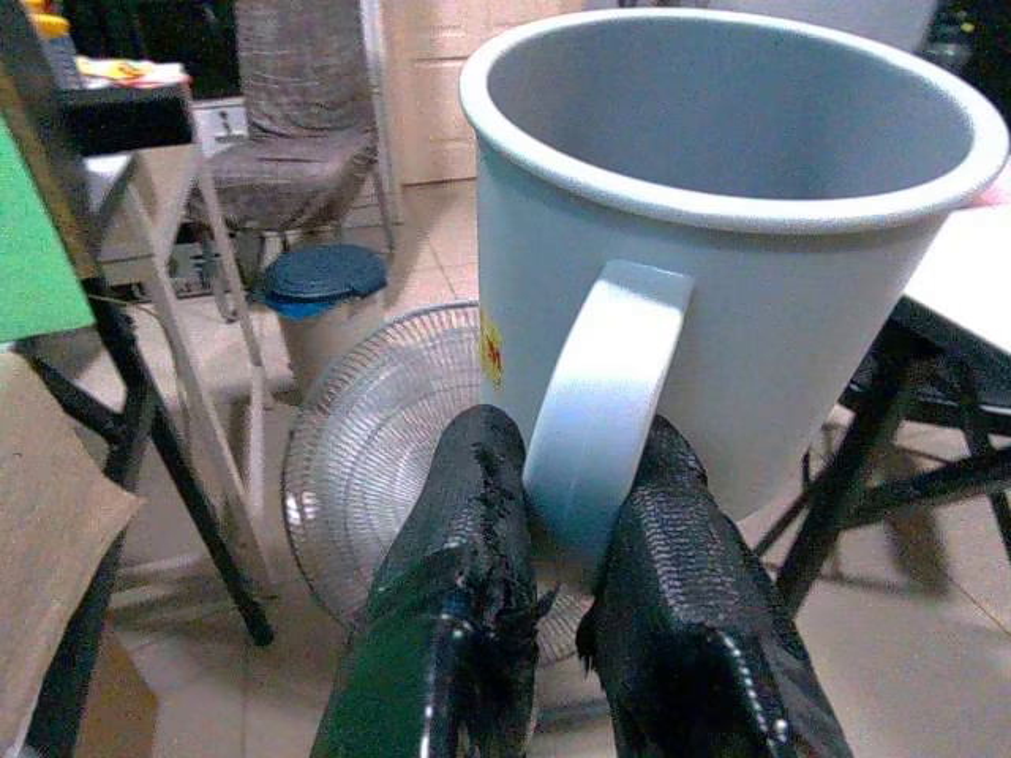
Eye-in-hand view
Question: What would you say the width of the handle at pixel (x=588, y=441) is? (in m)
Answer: 0.011 metres.

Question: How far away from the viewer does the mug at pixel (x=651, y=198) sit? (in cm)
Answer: 6.8 centimetres.

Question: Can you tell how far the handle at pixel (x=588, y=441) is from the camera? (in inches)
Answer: 2.6 inches.

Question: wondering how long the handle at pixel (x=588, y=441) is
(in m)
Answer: 0.034 metres.

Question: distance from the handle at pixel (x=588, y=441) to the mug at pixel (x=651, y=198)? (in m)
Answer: 0.027 metres.

